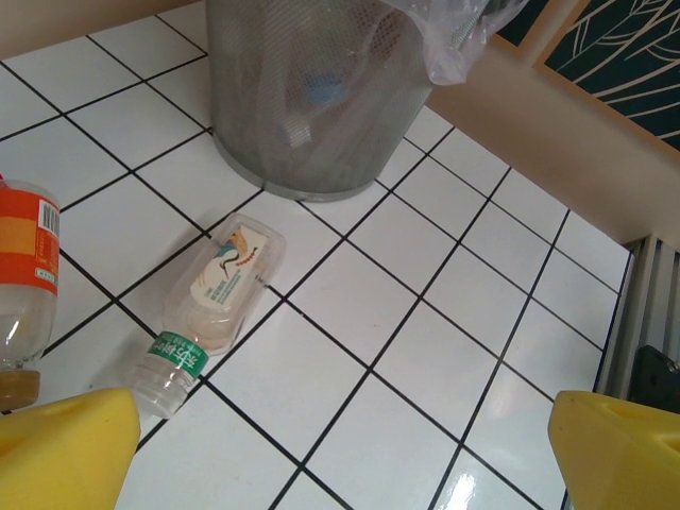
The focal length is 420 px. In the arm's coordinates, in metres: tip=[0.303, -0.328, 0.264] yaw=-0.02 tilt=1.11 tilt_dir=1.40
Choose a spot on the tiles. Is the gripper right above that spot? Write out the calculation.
Tiles: pixel (426, 319)
Spot straight below the gripper: (236, 509)
Error right in the image: about 0.163 m
Error up in the image: about 0.169 m
Image right, in the arm's axes = (cos(yaw), sin(yaw)) = (cos(-0.02), sin(-0.02)) = (1.000, -0.020)
Image up, in the arm's axes = (-sin(yaw), cos(yaw)) = (0.020, 1.000)
Move = error right * image right + error up * image up = 0.163 * (1.000, -0.020) + 0.169 * (0.020, 1.000) = (0.166, 0.166) m
Target = tip + move = (0.303, -0.328) + (0.166, 0.166) = (0.469, -0.162) m
Distance to move = sqrt(0.166^2 + 0.166^2) = 0.235 m
Lined up (within 0.02 m)? 0.235 >= 0.02, so no
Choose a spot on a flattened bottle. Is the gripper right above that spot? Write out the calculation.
Flattened bottle: pixel (213, 309)
Spot straight below the gripper: (236, 509)
Error right in the image: about -0.039 m
Error up in the image: about 0.119 m
Image right, in the arm's axes = (cos(yaw), sin(yaw)) = (cos(-0.02), sin(-0.02)) = (1.000, -0.020)
Image up, in the arm's axes = (-sin(yaw), cos(yaw)) = (0.020, 1.000)
Move = error right * image right + error up * image up = -0.039 * (1.000, -0.020) + 0.119 * (0.020, 1.000) = (-0.037, 0.120) m
Target = tip + move = (0.303, -0.328) + (-0.037, 0.120) = (0.266, -0.208) m
Distance to move = sqrt((-0.037)^2 + 0.120^2) = 0.126 m
Lined up (within 0.02 m)? 0.126 >= 0.02, so no
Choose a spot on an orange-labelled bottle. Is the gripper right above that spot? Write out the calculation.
Orange-labelled bottle: pixel (28, 277)
Spot straight below the gripper: (236, 509)
Error right in the image: about -0.164 m
Error up in the image: about 0.126 m
Image right, in the arm's axes = (cos(yaw), sin(yaw)) = (cos(-0.02), sin(-0.02)) = (1.000, -0.020)
Image up, in the arm's axes = (-sin(yaw), cos(yaw)) = (0.020, 1.000)
Move = error right * image right + error up * image up = -0.164 * (1.000, -0.020) + 0.126 * (0.020, 1.000) = (-0.161, 0.129) m
Target = tip + move = (0.303, -0.328) + (-0.161, 0.129) = (0.142, -0.199) m
Distance to move = sqrt((-0.161)^2 + 0.129^2) = 0.206 m
Lined up (within 0.02 m)? 0.206 >= 0.02, so no
